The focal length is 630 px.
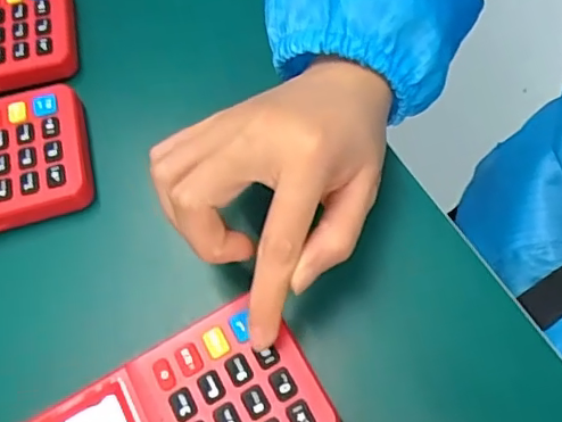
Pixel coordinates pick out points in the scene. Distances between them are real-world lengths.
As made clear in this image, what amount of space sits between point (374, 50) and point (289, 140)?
7.7 cm

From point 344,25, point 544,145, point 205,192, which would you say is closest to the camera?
point 205,192

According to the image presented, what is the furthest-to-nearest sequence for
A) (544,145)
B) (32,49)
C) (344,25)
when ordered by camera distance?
(544,145), (32,49), (344,25)

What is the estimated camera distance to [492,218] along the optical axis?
0.446 m

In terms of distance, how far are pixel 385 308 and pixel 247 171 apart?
11.5 centimetres

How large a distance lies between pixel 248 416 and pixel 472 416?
10.1 centimetres

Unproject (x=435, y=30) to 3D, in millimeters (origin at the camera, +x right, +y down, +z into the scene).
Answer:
(76, -89, 299)

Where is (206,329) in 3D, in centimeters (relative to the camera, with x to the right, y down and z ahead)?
(-3.1, 4.9, 28.1)

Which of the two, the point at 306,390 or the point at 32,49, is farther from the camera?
the point at 32,49

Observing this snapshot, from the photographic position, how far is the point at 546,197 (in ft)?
1.308

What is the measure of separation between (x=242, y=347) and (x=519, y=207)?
0.228 meters

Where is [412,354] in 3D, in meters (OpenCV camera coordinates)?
(0.064, 0.067, 0.311)

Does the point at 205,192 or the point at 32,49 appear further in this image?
the point at 32,49

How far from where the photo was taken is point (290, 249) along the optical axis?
0.253m

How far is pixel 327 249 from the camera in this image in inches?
10.24

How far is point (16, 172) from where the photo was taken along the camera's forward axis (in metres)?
0.320

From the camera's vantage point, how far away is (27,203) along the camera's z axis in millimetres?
316

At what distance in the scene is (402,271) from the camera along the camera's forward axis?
1.051 ft

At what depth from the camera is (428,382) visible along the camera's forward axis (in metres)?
0.304

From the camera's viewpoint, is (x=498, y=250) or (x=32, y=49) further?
(x=498, y=250)

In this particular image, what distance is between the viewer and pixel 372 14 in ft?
0.966

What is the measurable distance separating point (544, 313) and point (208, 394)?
0.208 metres

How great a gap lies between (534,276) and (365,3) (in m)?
0.202
